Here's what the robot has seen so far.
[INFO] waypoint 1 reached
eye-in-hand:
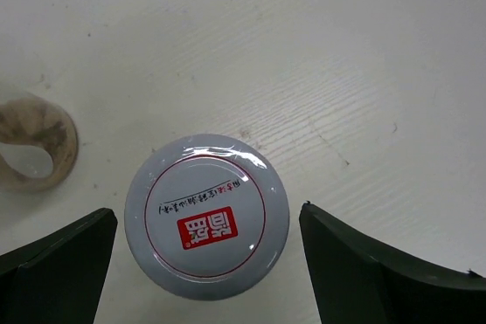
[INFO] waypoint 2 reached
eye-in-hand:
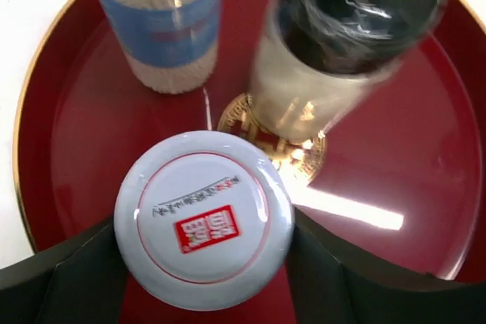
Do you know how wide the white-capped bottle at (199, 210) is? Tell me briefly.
The white-capped bottle at (199, 210) has a width of 6.0 cm.
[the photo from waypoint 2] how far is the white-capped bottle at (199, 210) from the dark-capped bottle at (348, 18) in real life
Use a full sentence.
The white-capped bottle at (199, 210) lies at a distance from the dark-capped bottle at (348, 18) of about 8.2 cm.
